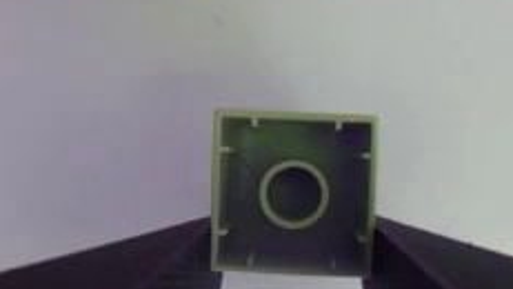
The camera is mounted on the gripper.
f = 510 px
(1) Can you tell how far the large green brick @ (296, 161) is from the camera, in mm?
Solution: ~99 mm
(2) What would you say the width of the large green brick @ (296, 161) is, in mm?
Solution: ~32 mm
